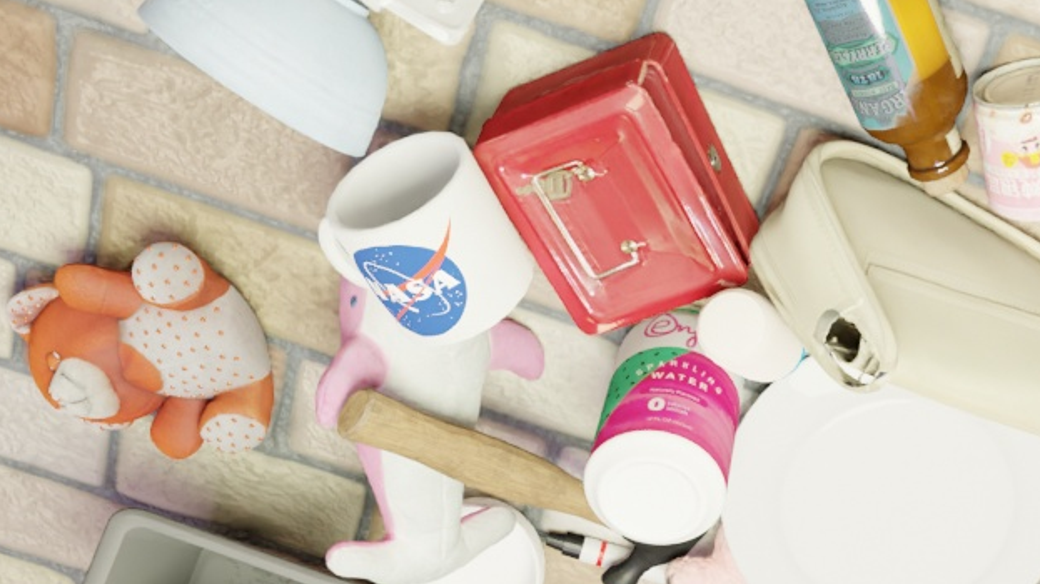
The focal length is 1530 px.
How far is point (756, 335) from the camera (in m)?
0.955
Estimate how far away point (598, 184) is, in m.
0.902
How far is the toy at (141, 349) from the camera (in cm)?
106.7
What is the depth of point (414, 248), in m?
0.867
